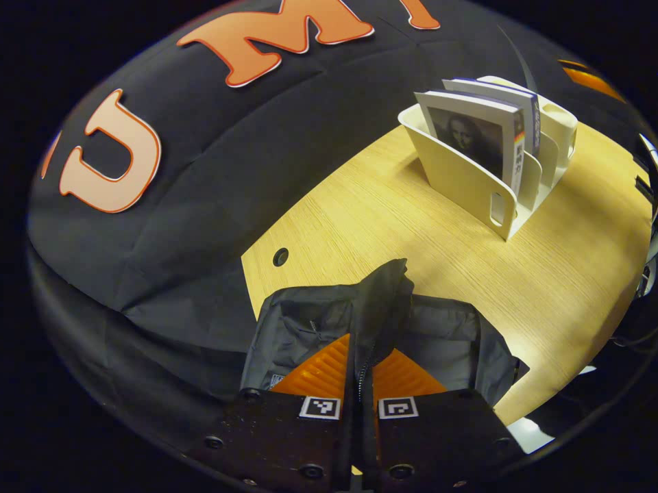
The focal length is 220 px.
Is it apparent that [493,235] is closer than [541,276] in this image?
No

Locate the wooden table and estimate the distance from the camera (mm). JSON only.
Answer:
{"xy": [395, 219], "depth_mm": 431}

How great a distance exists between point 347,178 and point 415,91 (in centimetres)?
39.7

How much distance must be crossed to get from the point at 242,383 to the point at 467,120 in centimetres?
60.4

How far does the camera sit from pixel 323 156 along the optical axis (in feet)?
1.831

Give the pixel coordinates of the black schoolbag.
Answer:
[436,335]

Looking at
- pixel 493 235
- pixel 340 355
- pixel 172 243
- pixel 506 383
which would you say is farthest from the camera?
pixel 172 243

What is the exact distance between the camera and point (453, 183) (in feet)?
1.044

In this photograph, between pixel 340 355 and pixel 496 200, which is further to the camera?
pixel 496 200

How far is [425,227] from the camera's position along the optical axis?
38.5cm

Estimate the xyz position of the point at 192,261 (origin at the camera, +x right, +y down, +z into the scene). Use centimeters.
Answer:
(-43.1, 5.1, 59.5)

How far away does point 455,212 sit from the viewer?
365 millimetres

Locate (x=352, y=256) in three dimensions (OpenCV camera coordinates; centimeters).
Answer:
(4.8, 2.3, 44.4)

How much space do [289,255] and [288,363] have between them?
31.0 centimetres

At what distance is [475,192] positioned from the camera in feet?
0.899

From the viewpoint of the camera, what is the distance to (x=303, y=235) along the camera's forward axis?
0.562m

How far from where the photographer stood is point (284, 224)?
63.1cm

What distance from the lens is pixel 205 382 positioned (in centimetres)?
55.5

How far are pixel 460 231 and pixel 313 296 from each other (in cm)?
29.8
